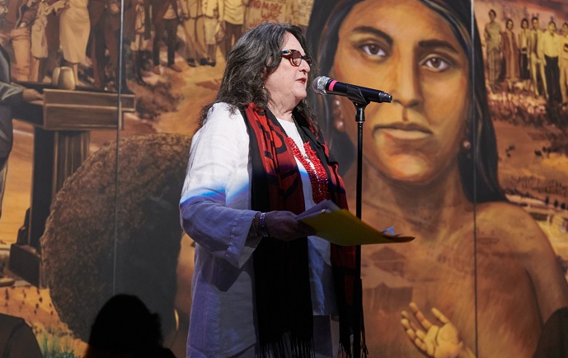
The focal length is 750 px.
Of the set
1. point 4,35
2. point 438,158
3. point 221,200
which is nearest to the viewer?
point 221,200

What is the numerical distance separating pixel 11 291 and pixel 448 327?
261 centimetres

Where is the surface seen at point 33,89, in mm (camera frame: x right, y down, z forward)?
(-1289, -461, 3886)

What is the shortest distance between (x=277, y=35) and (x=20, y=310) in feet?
6.93

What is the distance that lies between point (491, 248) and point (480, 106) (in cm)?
94

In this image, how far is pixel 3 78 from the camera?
382cm

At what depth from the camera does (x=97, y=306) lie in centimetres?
391

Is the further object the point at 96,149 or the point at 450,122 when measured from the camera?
the point at 450,122

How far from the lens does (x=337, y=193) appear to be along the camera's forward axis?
2.47m

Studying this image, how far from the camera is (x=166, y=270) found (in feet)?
13.4

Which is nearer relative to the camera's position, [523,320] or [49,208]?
[49,208]

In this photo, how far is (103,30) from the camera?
4.05 meters

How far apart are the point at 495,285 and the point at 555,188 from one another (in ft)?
2.82

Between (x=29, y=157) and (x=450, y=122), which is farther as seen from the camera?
(x=450, y=122)

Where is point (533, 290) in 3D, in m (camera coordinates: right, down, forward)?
(1.67, 0.75, 5.04)

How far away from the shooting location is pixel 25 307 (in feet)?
12.4

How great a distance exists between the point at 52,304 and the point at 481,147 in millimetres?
2855

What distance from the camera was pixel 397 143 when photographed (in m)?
4.73

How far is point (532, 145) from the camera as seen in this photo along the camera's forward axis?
16.9 feet

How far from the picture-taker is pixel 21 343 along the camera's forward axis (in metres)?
3.74

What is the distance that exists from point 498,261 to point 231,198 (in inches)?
122

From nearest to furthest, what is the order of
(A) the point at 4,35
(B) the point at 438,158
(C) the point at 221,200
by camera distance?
(C) the point at 221,200 < (A) the point at 4,35 < (B) the point at 438,158

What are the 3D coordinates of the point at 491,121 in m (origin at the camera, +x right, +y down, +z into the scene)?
(1.39, -0.38, 5.02)
